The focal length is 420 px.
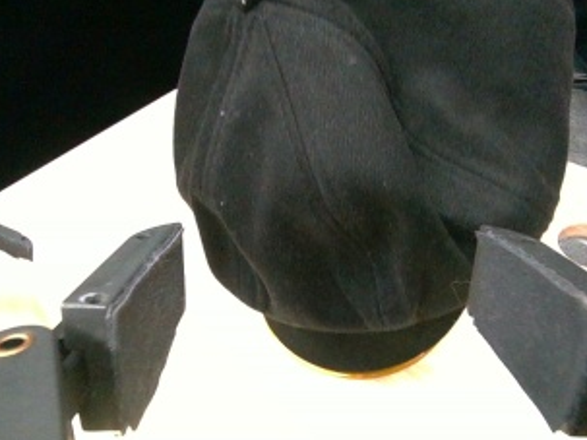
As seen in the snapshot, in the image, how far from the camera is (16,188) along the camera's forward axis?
20.77 inches

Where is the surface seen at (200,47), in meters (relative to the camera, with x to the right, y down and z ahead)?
(-0.042, -0.078, 0.189)

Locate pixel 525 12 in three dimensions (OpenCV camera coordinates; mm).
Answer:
(88, -79, 160)

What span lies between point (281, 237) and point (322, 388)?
0.177 meters

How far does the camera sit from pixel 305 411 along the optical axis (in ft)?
0.969

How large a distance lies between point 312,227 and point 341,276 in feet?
0.090

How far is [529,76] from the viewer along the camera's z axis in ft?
0.539

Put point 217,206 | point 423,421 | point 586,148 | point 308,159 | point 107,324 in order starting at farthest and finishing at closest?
point 586,148 → point 423,421 → point 217,206 → point 308,159 → point 107,324

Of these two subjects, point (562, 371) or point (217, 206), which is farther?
point (217, 206)

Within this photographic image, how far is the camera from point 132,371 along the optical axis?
2.81 inches

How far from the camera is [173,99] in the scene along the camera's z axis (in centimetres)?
59.9

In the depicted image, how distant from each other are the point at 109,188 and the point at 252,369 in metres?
0.295

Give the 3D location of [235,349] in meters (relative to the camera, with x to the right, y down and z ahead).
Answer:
(-0.046, 0.103, 0.334)

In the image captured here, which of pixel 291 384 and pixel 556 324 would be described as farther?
pixel 291 384

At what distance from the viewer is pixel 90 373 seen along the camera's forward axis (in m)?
0.066

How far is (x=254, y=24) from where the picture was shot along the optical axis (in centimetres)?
16.0

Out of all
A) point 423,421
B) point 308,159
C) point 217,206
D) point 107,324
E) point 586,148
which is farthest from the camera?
point 586,148

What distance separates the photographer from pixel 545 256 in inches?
3.22

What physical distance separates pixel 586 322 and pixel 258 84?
0.425ft

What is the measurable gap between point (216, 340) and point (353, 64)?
0.262 metres

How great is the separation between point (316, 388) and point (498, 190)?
20.3 centimetres

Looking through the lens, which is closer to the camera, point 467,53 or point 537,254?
point 537,254

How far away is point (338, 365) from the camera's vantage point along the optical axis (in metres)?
0.298
